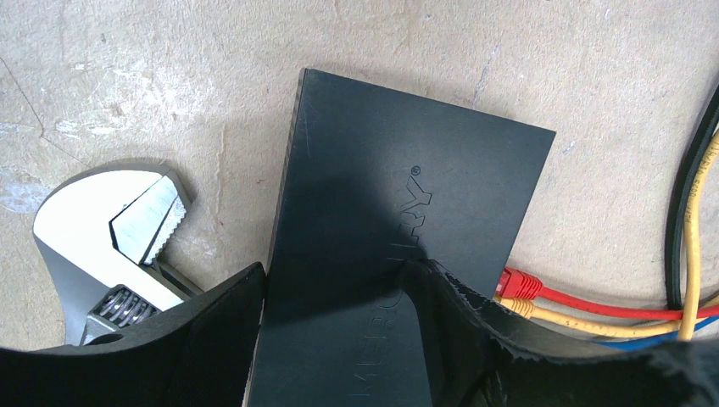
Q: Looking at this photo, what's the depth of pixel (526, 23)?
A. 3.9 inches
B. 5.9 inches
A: B
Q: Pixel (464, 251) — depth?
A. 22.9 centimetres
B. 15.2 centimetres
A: B
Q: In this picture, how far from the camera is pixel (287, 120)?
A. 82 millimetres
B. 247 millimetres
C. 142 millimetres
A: C
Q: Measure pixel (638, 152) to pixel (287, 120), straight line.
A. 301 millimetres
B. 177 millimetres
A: B
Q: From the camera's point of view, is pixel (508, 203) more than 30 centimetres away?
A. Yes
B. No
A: B
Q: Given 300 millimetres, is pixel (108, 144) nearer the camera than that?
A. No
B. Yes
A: B
